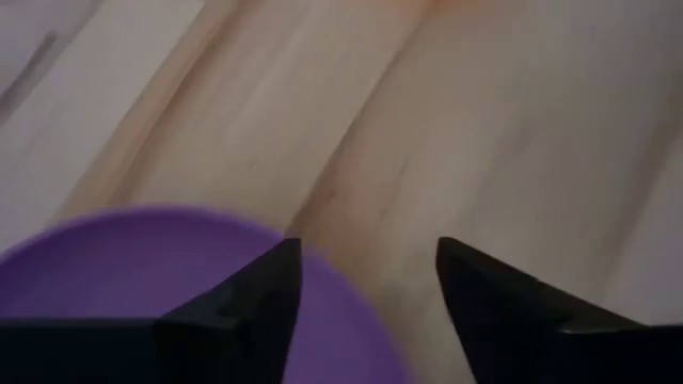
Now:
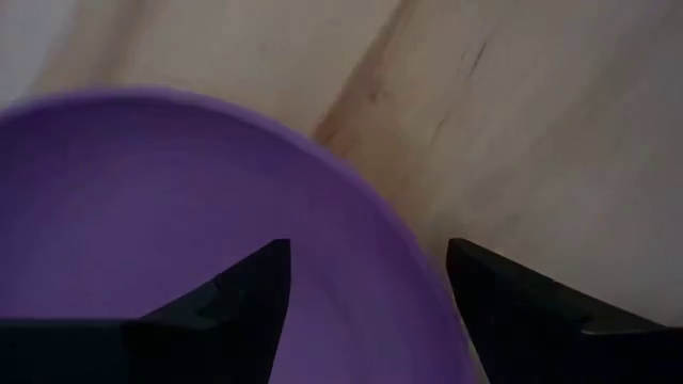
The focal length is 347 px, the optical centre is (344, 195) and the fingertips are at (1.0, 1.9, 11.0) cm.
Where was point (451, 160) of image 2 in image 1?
[392, 240]
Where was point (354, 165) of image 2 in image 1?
[320, 252]
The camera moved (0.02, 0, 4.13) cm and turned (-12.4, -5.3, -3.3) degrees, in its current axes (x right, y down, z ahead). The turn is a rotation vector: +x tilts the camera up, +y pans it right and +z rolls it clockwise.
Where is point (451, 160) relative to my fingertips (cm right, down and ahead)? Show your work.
Same point in image 1: (392, 240)
Lens distortion: small
With the camera's turn undone = (392, 240) rotated by (12.4, 5.3, 3.3) degrees = (424, 168)
Parallax in x = 424 - 451 = -27 px
Pixels from centre = 424 - 344 = 80 px
Depth = (focal length · move right - pixels from centre · move ahead) / parallax = (347 · 0.02 - 80 · 4.13) / (-27) = (6.94 - 330.4) / (-27) = -323.46 / (-27) = 12.0 cm
Right of the camera = (x - centre x) · depth / focal length = (451 - 344) · 12.0 / 347 = 3.7 cm
Down from the camera = (y - centre y) · depth / focal length = (160 - 195) · 12.0 / 347 = -1.2 cm
Offset = (right, down, depth) - fingertips = (3.7, -1.2, 12.0) - (1.0, 1.9, 11.0) = (2.7, -3.1, 1.0) cm
Would the fingertips close on that exact spot? no
